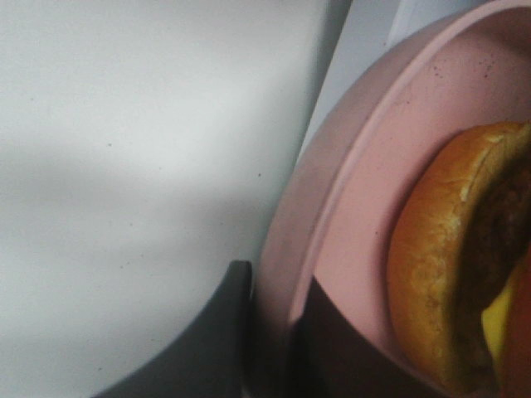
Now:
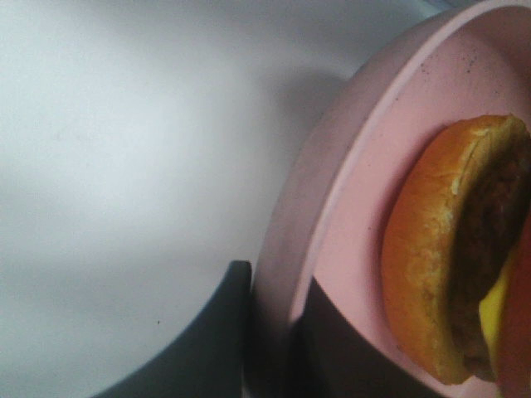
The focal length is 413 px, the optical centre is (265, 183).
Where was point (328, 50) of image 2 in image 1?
out of view
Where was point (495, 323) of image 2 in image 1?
moved
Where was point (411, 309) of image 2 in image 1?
moved
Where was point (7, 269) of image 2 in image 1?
out of view
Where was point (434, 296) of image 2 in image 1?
moved
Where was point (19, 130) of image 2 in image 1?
out of view
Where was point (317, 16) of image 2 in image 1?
out of view
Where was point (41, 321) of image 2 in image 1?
out of view
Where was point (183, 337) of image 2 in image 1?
on the gripper
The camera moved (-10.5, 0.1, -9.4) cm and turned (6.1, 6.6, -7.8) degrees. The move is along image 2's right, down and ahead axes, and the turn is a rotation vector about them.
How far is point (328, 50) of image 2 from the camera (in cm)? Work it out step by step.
In image 1: out of view, so can't triangulate
Estimated depth ~ 23.3 cm
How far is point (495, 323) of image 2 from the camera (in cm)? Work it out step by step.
In image 1: it moved, so can't triangulate
Estimated depth ~ 11.4 cm
